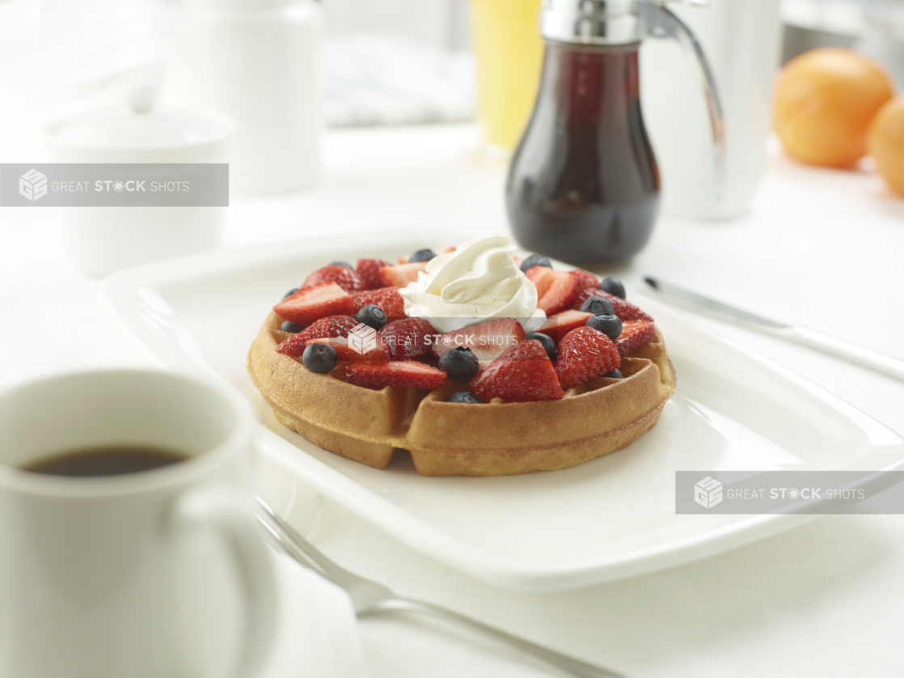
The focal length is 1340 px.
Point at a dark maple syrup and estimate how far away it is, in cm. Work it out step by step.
Location: (585, 159)
Endpoints: (580, 262), (592, 47)
Apparent size = sqrt((592 - 580)^2 + (262 - 47)^2) = 215 px
Real size ≈ 11.3 cm
Depth = focal length * real size / apparent size = 1340 * 11.3 / 215 = 70.4 cm
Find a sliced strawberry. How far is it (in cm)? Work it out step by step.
Location: (395, 375)
Endpoints: (345, 372), (445, 377)
Apparent size = sqrt((445 - 345)^2 + (377 - 372)^2) = 100 px
Real size ≈ 3.9 cm
Depth = focal length * real size / apparent size = 1340 * 3.9 / 100 = 52.3 cm
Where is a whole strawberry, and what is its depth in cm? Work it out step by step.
Location: (519, 376)
Endpoints: (471, 383), (555, 370)
Apparent size = sqrt((555 - 471)^2 + (383 - 370)^2) = 85 px
Real size ≈ 3.3 cm
Depth = focal length * real size / apparent size = 1340 * 3.3 / 85 = 52.0 cm
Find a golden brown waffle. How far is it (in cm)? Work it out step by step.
Location: (461, 425)
Endpoints: (269, 403), (652, 421)
Apparent size = sqrt((652 - 269)^2 + (421 - 403)^2) = 383 px
Real size ≈ 15.0 cm
Depth = focal length * real size / apparent size = 1340 * 15.0 / 383 = 52.5 cm
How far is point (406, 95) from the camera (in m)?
1.085
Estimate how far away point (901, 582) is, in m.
0.479
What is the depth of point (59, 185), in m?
0.681
